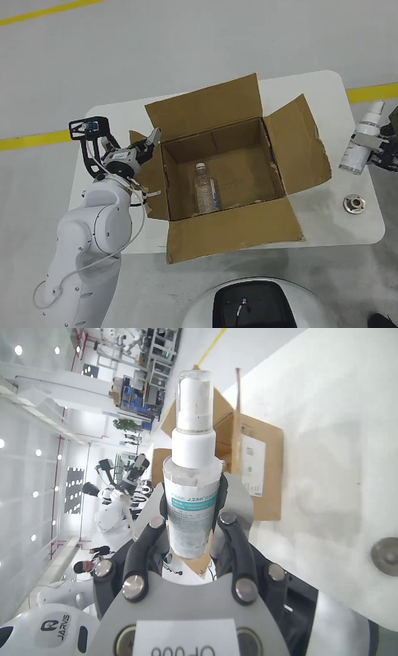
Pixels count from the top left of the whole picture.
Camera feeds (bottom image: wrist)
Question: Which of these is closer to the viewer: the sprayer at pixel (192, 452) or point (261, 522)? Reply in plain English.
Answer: Between the sprayer at pixel (192, 452) and point (261, 522), the one closer to the camera is the sprayer at pixel (192, 452).

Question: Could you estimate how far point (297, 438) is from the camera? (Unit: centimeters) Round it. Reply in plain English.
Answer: In this image, the depth of point (297, 438) is roughly 34 cm.

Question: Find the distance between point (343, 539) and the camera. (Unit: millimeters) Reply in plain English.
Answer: From the lens, point (343, 539) is about 243 mm away.

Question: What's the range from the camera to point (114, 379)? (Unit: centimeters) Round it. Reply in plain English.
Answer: From the lens, point (114, 379) is about 523 cm away.

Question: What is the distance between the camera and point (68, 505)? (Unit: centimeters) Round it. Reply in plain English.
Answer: Looking through the camera, point (68, 505) is about 753 cm away.

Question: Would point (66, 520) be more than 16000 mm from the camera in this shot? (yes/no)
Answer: No.

